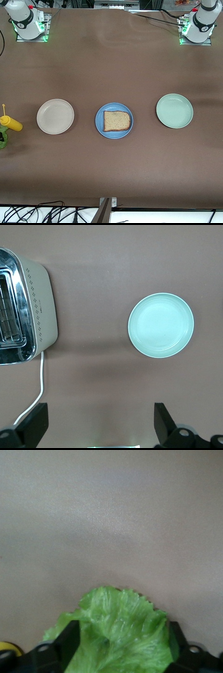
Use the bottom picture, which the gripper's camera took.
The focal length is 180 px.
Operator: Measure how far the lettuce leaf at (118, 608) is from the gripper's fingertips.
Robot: The fingertips are 2.3 cm from the lettuce leaf at (118, 608).
